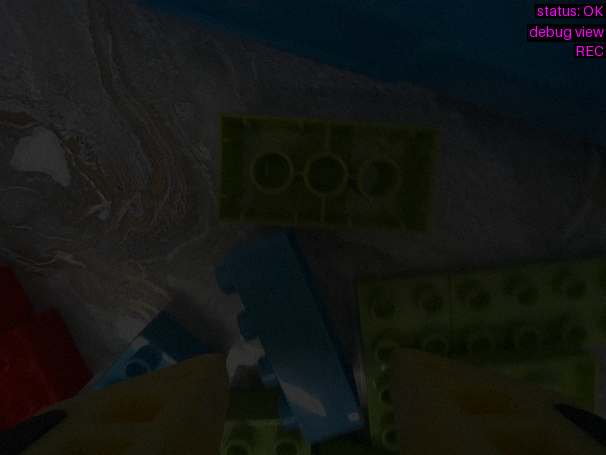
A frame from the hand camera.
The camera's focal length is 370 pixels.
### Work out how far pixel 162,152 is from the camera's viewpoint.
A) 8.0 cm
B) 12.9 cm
B

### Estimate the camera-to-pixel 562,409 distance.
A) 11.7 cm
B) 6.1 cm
B

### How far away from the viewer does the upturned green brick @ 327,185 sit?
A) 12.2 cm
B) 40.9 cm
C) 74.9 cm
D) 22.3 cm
A

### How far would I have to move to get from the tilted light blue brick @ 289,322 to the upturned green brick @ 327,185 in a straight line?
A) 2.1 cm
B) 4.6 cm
B

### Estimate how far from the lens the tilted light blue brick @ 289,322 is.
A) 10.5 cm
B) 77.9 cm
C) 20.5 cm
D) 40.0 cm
A

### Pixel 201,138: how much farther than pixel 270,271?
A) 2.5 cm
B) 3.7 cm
A

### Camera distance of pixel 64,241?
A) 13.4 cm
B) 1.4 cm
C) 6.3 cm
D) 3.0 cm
A

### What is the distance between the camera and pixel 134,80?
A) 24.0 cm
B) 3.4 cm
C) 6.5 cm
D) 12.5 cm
D

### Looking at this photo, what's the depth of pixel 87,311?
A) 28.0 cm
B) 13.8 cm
B

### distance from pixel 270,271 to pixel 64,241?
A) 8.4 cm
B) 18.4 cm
A

